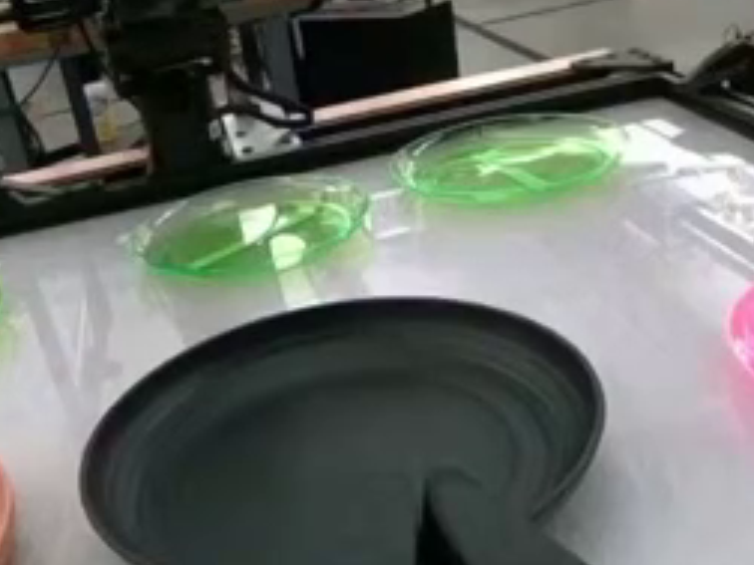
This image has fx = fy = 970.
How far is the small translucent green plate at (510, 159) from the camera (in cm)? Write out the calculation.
Real size: about 15.0 cm
Edge pixels: (399, 176), (624, 144)
Size in pixels = sqrt((624 - 399)^2 + (176 - 144)^2) = 227 px
Distance from the camera = focal length * real size / size in pixels = 970 * 15.0 / 227 = 64.1 cm
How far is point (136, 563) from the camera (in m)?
0.325
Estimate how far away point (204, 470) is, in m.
0.392
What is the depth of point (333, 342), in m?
0.449
